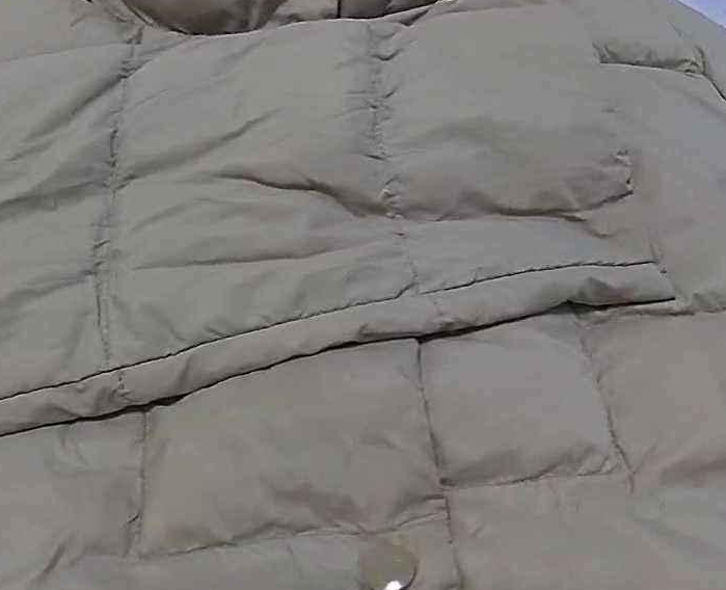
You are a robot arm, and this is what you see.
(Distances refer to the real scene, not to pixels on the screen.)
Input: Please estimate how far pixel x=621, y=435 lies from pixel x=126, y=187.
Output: About 0.183 metres, straight-line.
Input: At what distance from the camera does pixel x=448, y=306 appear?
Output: Maybe 0.203 metres.
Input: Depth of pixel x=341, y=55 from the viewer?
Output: About 0.240 metres.
